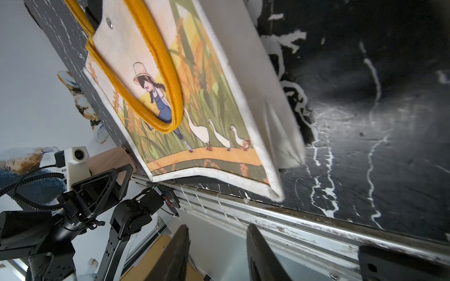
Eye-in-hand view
To centre the yellow handle at (138, 9) in a zoomed-in view, which direction should the view window pan, left or right?
Answer: left
Suppose the picture is shown in a mirror. Does the yellow handle at (138, 9) then appear on the right?
Answer: yes
